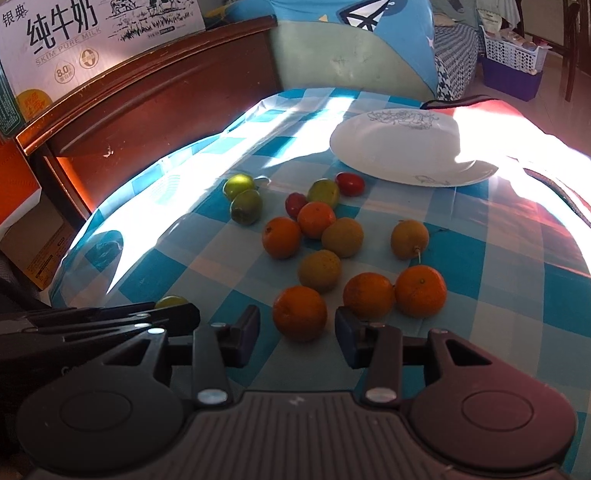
estimated 3D distance, the orange at pixel (300, 313) to pixel (352, 3) ... 49.0cm
distance from camera to pixel (494, 51) ... 110.6cm
more remote of the orange at pixel (300, 313) and pixel (240, 303) ... pixel (240, 303)
distance camera to pixel (361, 314) ... 16.0cm
farther from lens, pixel (387, 136) or pixel (225, 49) ... pixel (225, 49)
pixel (352, 3) camera distance ... 35.3cm
